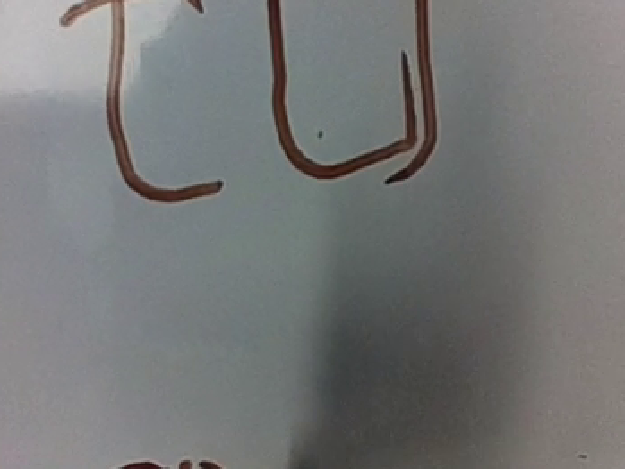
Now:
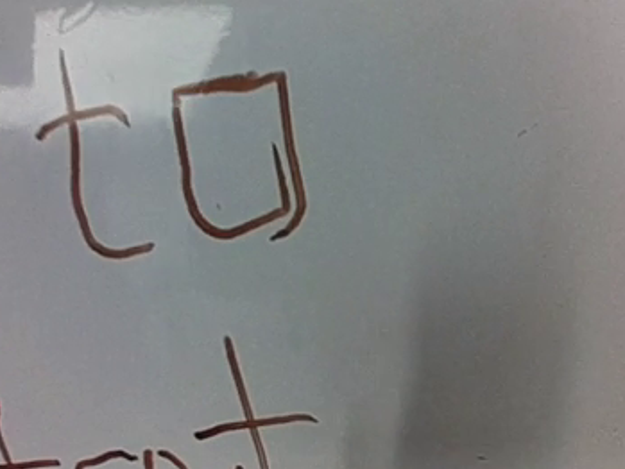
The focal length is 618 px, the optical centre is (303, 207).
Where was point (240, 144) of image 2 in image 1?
[359, 48]
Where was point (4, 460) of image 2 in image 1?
out of view
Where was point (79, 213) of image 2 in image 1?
[116, 136]
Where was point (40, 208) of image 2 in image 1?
[57, 127]
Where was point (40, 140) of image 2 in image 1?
[66, 27]
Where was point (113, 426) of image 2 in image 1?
[141, 432]
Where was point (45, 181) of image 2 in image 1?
[68, 87]
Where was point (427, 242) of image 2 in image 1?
[571, 196]
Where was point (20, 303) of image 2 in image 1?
[18, 264]
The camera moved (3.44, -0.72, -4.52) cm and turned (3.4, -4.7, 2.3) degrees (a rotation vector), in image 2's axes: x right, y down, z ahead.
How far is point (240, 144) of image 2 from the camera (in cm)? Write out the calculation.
Match in image 1: (359, 48)
Lens distortion: small
With the camera's turn undone = (359, 48) rotated by (-3.4, 4.7, -2.3) degrees = (404, 82)
Parallax in x = 404 - 240 = 164 px
Pixels from centre = 404 - 303 = 101 px
Depth = (focal length * move right - pixels from centre * move ahead) / parallax = (618 * 3.44 - 101 * (-4.52)) / 164 = (2125.92 - (-456.52)) / 164 = 2582.44 / 164 = 15.7 cm
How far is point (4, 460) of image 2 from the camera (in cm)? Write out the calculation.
Match in image 1: out of view, so can't triangulate
Depth ≈ 17.9 cm
